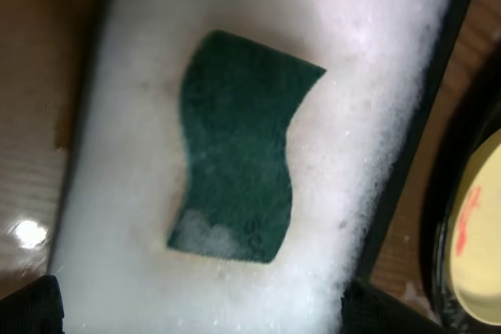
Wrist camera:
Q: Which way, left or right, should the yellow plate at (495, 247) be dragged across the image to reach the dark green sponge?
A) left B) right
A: A) left
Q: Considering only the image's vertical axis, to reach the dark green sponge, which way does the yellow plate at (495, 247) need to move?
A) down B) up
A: B) up
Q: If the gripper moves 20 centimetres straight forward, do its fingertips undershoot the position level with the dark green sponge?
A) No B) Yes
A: A) No
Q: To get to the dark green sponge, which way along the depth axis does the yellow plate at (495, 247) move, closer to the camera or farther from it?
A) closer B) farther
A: A) closer
